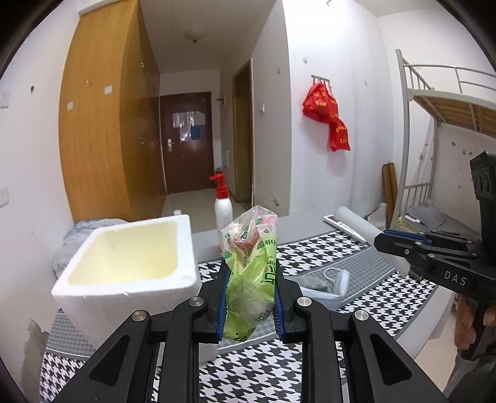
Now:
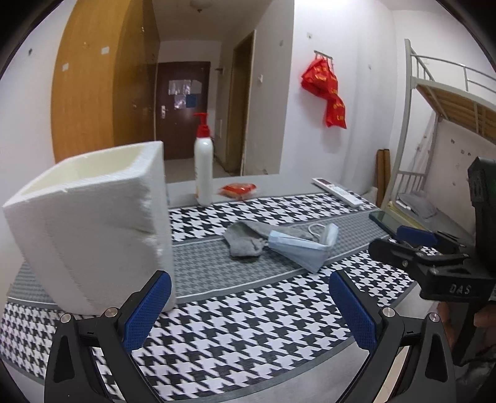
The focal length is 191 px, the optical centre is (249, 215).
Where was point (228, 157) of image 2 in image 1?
[238, 187]
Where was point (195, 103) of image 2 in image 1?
[200, 134]
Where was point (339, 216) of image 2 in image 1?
[351, 255]
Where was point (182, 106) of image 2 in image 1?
[188, 139]
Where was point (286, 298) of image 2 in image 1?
hidden
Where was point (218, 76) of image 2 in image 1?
[219, 106]
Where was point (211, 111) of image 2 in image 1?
[217, 142]
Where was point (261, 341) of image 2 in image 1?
[290, 377]
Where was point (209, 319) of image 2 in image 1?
[248, 364]
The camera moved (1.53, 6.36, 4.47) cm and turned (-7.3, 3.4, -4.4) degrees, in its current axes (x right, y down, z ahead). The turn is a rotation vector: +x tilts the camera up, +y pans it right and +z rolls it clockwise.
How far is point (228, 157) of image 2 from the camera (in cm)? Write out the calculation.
In image 1: (238, 187)
Lens distortion: small
With the camera's turn undone = (238, 187) rotated by (7.3, -3.4, 4.4) degrees = (229, 160)
Disparity in y = 160 - 157 = 3 px, too small to triangulate
Depth ≈ 288.4 cm
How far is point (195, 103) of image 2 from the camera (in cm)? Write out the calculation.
In image 1: (200, 134)
Lens distortion: too large to triangulate
Depth ≈ 317.8 cm
